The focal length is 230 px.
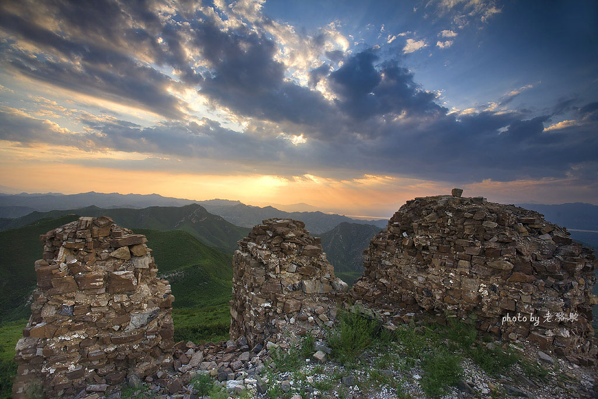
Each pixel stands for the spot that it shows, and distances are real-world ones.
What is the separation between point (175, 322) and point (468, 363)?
19.0 m

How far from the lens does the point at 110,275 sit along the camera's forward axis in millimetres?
5625

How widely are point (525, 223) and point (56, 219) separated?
7435 cm

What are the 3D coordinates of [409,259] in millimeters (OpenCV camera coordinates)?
(4176, 2260, 8594)

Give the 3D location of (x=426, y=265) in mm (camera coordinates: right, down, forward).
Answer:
(4595, 2387, 8195)

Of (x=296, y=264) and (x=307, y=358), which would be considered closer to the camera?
(x=307, y=358)

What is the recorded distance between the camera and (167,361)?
598 cm

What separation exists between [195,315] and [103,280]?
1700 cm

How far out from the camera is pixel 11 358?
1008cm

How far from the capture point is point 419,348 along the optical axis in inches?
226

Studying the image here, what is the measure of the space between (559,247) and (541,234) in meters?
0.51

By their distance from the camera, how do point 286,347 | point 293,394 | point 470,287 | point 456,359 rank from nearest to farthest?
point 293,394 < point 456,359 < point 286,347 < point 470,287

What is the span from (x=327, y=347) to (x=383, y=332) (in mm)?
1643

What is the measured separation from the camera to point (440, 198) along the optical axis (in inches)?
353

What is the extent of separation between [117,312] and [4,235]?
189 ft

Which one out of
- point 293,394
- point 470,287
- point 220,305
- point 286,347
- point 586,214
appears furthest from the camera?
point 586,214

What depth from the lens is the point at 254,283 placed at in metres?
7.42

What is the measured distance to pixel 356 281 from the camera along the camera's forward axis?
10.3 m

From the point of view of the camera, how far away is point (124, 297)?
5.71 meters

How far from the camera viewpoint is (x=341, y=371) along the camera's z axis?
197 inches

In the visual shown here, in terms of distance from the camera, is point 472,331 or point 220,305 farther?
point 220,305

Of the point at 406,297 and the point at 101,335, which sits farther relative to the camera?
the point at 406,297

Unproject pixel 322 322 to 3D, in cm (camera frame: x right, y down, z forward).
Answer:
(72, 374, 688)
